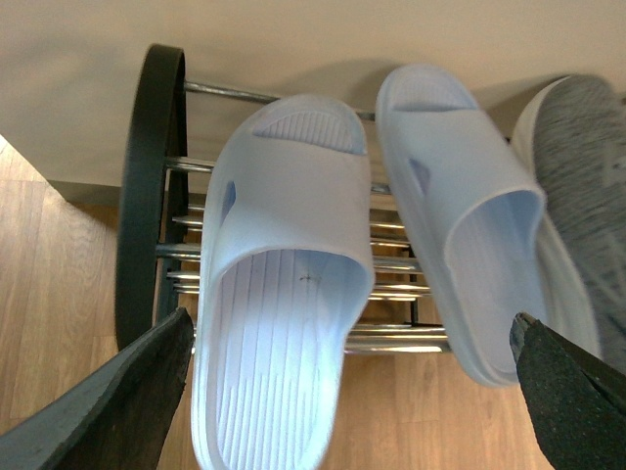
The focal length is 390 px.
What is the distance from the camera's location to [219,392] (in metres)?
0.216

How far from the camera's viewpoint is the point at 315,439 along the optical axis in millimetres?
228

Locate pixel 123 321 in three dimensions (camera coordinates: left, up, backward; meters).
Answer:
(0.082, -0.036, -0.169)

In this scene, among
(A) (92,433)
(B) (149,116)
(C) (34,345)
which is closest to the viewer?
(A) (92,433)

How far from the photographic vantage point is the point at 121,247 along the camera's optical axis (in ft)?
0.548

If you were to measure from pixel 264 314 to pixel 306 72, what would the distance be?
19.4 centimetres

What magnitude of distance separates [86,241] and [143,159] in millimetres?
574

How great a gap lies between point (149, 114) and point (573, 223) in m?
0.286

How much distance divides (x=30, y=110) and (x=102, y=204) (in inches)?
12.40

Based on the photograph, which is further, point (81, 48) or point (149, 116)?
point (81, 48)

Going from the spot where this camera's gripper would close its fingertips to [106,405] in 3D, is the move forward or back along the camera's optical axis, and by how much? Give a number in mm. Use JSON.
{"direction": "back", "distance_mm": 37}

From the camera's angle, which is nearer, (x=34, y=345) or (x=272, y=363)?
(x=272, y=363)

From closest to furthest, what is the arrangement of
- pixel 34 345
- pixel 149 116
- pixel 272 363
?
pixel 149 116
pixel 272 363
pixel 34 345

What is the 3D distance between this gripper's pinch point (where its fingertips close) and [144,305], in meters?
0.107

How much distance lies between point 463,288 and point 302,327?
0.384 ft

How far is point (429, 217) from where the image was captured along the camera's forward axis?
26.2 cm

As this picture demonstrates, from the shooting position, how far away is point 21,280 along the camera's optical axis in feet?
2.034

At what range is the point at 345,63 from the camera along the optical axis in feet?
0.995

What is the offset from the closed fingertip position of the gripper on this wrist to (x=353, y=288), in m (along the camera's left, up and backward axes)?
(-0.016, -0.007, -0.132)

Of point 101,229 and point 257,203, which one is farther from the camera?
point 101,229

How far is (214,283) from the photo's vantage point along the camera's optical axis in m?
0.207

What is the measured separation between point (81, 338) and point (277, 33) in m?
0.586

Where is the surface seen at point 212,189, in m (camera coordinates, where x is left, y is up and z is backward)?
(0.061, 0.031, -0.238)

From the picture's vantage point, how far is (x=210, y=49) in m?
0.282

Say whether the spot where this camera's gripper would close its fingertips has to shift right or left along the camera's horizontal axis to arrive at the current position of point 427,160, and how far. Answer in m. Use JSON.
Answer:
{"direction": "right", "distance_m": 0.072}

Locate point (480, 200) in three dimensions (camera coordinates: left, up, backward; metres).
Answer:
(-0.105, 0.025, -0.242)

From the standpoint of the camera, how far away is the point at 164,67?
0.679 feet
